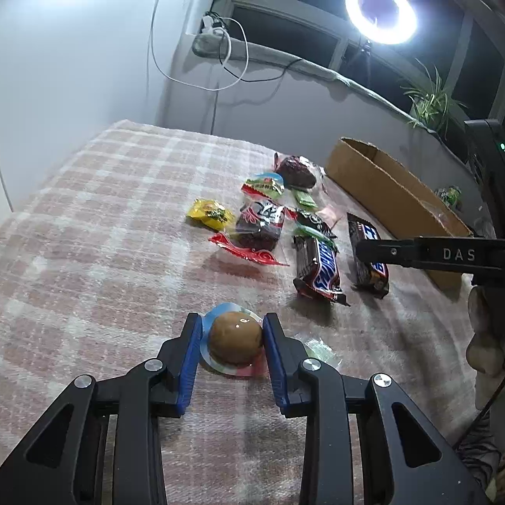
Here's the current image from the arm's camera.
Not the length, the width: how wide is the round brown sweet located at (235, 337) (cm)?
2.6 centimeters
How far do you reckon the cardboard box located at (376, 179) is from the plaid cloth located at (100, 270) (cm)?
31.8 centimeters
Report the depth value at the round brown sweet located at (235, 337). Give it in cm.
10.7 centimeters
